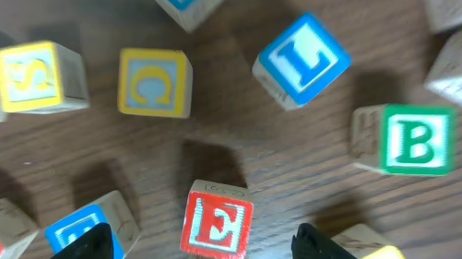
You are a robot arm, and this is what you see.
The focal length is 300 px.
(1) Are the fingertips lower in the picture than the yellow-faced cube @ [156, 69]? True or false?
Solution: true
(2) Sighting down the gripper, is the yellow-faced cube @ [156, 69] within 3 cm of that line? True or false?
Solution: false
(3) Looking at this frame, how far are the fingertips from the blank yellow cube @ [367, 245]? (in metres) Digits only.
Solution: 0.092
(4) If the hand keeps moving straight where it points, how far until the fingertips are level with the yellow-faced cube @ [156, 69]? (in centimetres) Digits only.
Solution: 6.4
